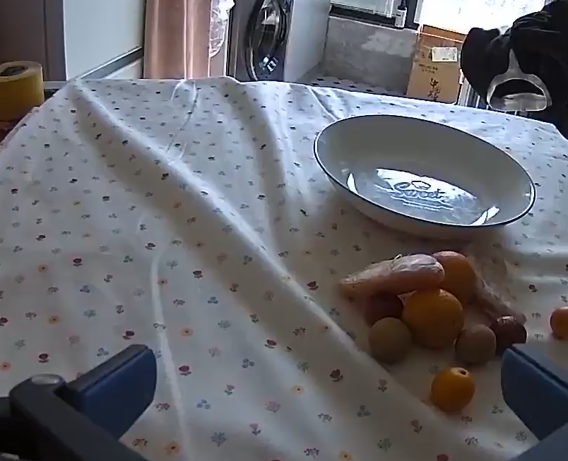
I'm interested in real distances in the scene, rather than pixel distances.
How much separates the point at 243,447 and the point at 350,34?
2.928m

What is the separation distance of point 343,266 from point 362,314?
4.9cm

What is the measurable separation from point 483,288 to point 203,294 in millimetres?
191

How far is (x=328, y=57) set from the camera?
296.2 centimetres

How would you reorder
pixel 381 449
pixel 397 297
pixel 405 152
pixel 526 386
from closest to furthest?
1. pixel 526 386
2. pixel 381 449
3. pixel 397 297
4. pixel 405 152

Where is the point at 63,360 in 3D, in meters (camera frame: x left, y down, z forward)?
(0.130, 0.075, 0.282)

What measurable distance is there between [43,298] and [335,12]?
2.888m

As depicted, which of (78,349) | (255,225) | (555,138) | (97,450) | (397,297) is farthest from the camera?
(555,138)

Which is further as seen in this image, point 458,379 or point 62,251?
point 62,251

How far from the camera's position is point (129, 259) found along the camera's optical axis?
362 millimetres

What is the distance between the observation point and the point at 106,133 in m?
0.507

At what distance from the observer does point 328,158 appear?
45.9cm

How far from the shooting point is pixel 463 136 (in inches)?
20.37

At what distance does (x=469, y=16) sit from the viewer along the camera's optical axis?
2.661 meters

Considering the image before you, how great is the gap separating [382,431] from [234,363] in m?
0.093

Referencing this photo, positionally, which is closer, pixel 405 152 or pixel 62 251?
pixel 62 251

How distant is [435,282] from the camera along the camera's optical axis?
31.3 centimetres

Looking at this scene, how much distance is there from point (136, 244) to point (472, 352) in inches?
9.56

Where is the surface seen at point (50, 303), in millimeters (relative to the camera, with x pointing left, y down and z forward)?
(153, 47, 318)

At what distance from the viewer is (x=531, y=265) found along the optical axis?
39.9cm

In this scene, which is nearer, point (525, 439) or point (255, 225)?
point (525, 439)

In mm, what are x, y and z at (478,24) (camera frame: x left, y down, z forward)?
(-1080, -1169, 2659)

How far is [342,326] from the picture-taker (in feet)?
1.084
